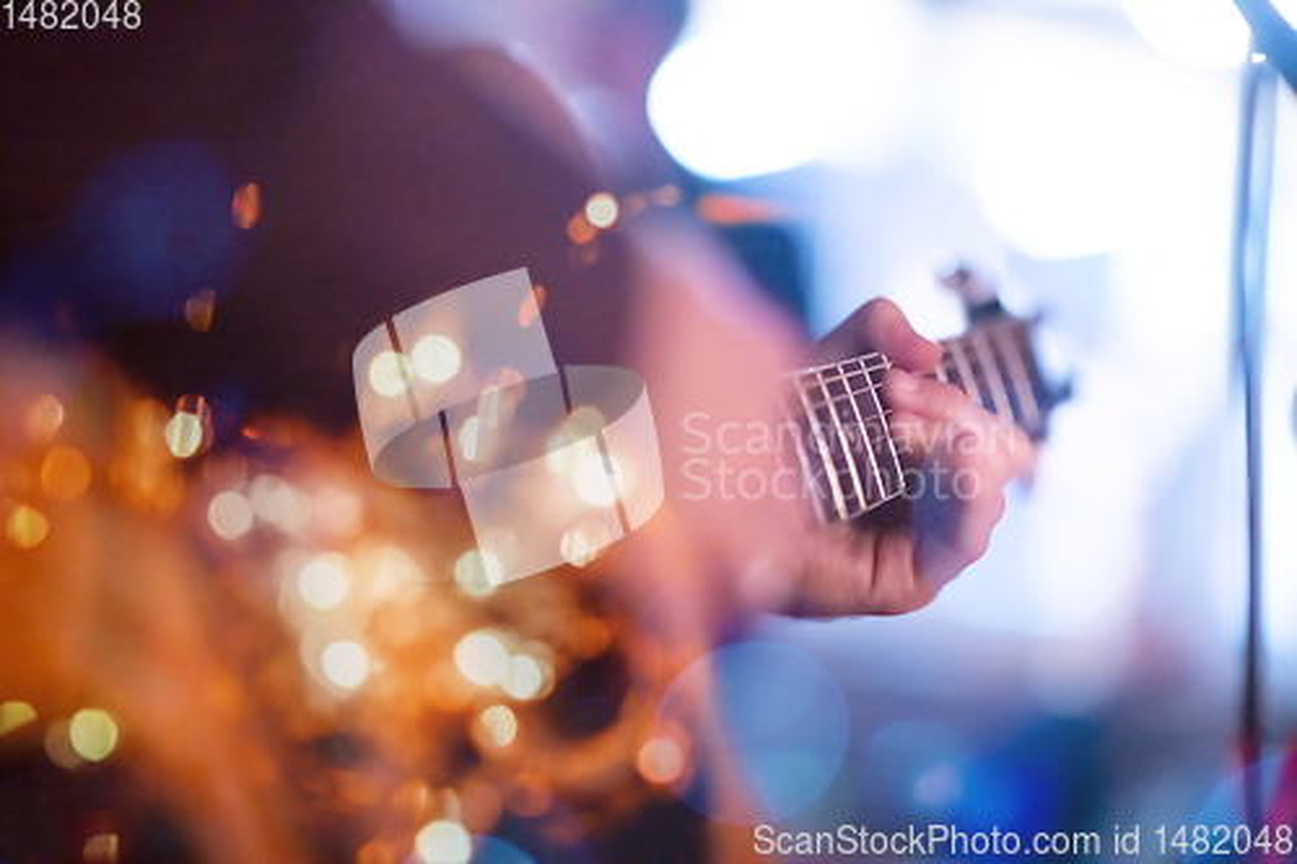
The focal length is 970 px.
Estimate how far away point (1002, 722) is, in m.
0.355
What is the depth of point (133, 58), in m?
0.367
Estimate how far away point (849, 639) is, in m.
0.353
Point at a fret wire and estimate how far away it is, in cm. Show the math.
Position in the image: (841, 439)
Opposite edges: (821, 372), (862, 499)
Size in pixels = sqrt((862 - 821)^2 + (499 - 372)^2) = 133 px
Actual size ≈ 4.8 cm
Depth = focal length * actual size / size in pixels = 970 * 4.8 / 133 = 35.0 cm
